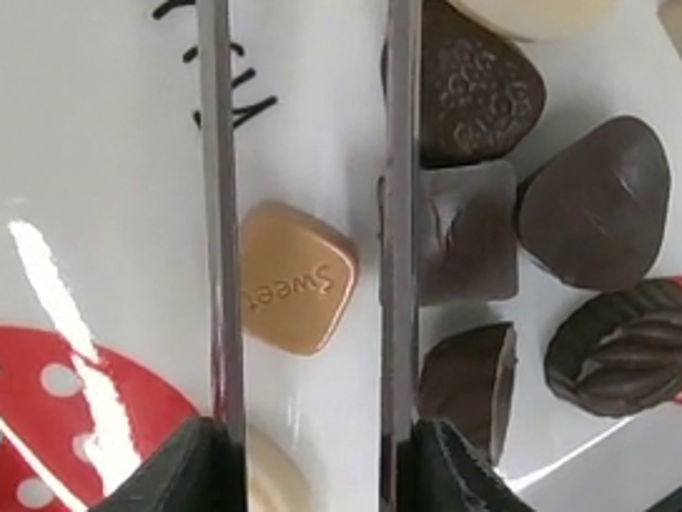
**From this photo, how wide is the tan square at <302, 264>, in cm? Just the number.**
2.3

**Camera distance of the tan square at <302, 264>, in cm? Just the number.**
19.9

